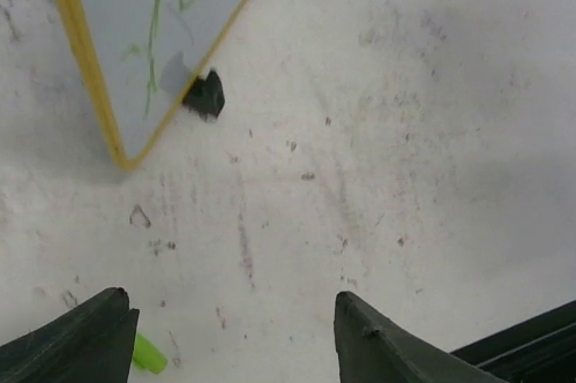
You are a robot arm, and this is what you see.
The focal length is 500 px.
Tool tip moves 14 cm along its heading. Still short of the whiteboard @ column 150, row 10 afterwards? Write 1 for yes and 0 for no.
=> 0
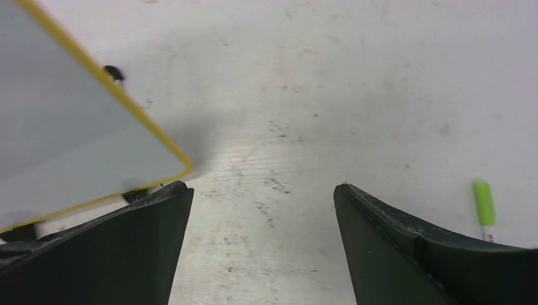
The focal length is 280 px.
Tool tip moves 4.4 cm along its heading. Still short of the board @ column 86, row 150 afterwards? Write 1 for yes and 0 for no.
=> 1
